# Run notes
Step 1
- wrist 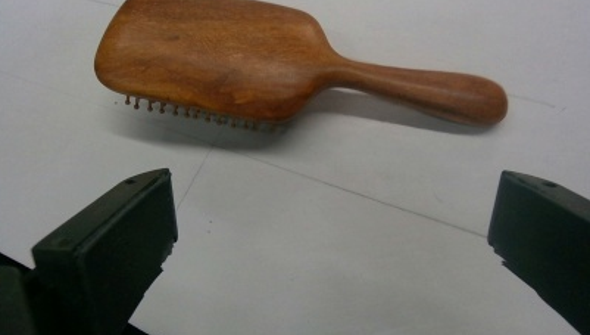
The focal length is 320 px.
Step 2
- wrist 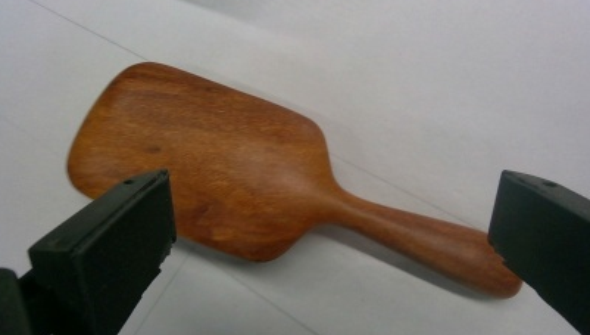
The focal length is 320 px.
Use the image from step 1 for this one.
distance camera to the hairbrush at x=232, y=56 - 178 mm
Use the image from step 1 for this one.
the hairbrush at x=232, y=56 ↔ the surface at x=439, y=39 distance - 144 mm
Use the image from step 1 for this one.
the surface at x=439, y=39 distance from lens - 219 mm
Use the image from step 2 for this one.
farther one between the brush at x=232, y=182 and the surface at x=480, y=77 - The surface at x=480, y=77
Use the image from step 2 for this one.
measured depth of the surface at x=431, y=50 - 218 mm
